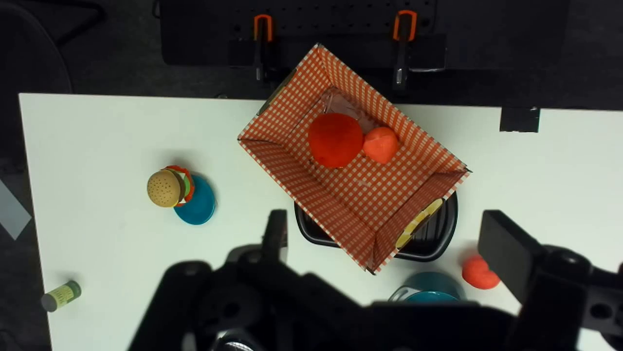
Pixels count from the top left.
Which lies at a shorter distance from the camera: the spot at pixel <561, 301> or the spot at pixel <500, 235>?
=> the spot at pixel <561, 301>
Does the spot at pixel <451, 188> appear closer to the camera than the spot at pixel <258, 125> in this picture?
=> yes
which is deeper the spot at pixel <128, 208> or the spot at pixel <502, 88>
=> the spot at pixel <502, 88>
I want to know how far the spot at pixel <26, 25> is from the camera.
=> 125.5 cm
Give me the direct distance from the spot at pixel <128, 208> to the spot at pixel <258, 125>.
=> 40.7 cm
